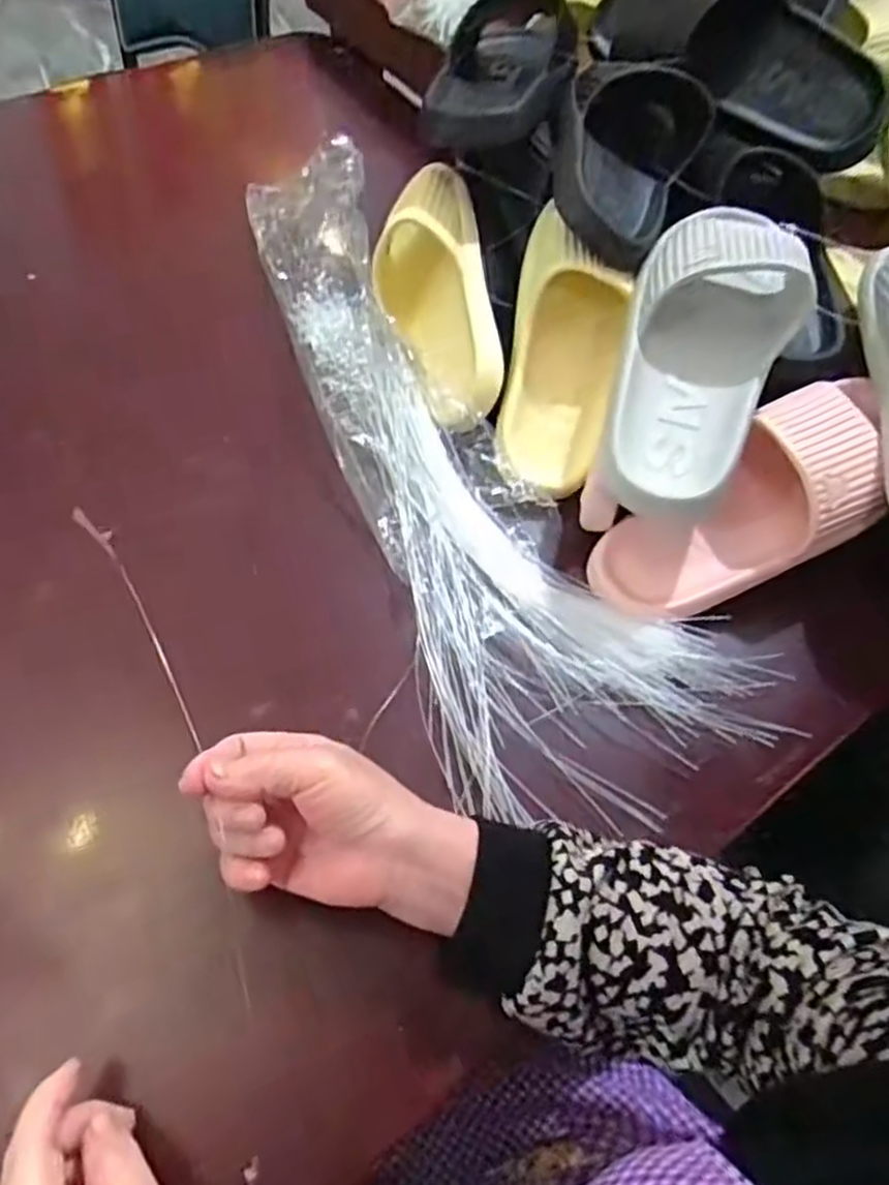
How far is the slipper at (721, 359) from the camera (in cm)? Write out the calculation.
Edge pixels: (764, 216), (620, 504)
True span parallel to the image plane: about 21.7 cm
Span in pixels = sqrt((764 - 620)^2 + (504 - 216)^2) = 322 px
Focal length: about 750 px
Distance = focal length * true span / span in pixels = 750 * 21.7 / 322 = 50.5 cm
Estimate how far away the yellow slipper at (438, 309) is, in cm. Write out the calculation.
Edge pixels: (422, 166), (473, 420)
True span parallel to the image plane: about 20.9 cm
Span in pixels = sqrt((473 - 422)^2 + (420 - 166)^2) = 259 px
Distance = focal length * true span / span in pixels = 750 * 20.9 / 259 = 60.5 cm
